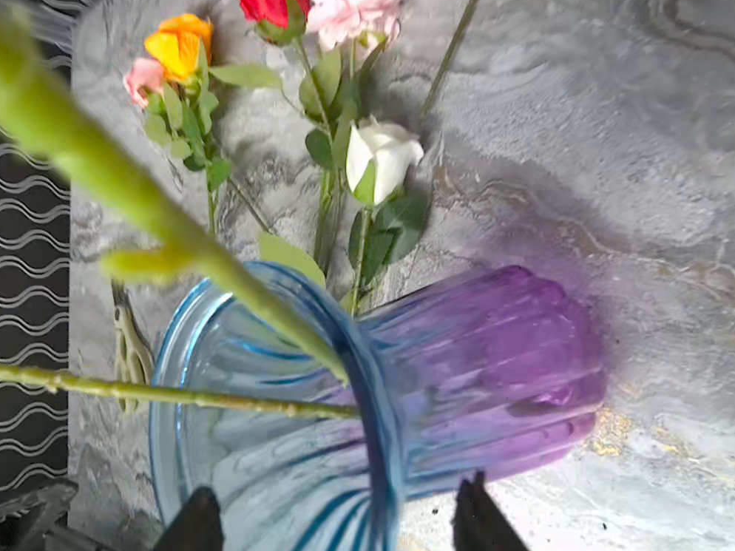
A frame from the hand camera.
How far do the arm's fingertips sit from the white rosebud located at (384, 146)?
approximately 26.7 centimeters
